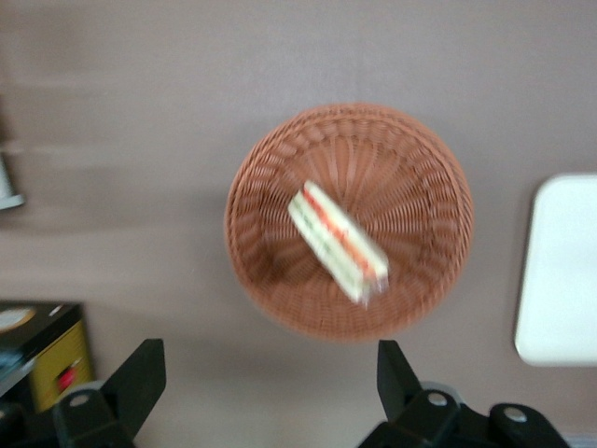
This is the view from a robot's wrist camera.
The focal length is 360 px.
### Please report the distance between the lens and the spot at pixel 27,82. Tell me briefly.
The camera is 45.4 cm from the spot at pixel 27,82.

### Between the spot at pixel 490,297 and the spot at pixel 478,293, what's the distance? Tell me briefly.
I get 1.7 cm.

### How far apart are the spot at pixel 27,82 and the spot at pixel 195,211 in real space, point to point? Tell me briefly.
Straight line: 26.0 cm.

